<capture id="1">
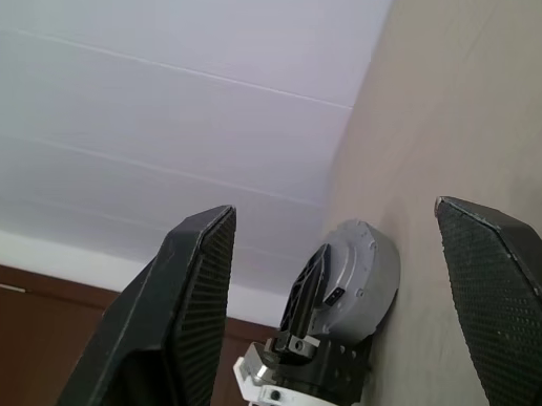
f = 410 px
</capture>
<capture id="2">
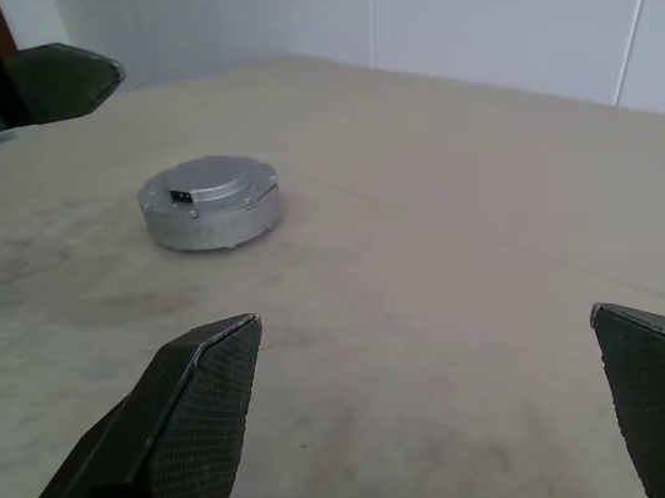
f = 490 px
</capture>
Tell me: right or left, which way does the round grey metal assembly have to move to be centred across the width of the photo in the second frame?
Right

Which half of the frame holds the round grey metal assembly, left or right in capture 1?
Right

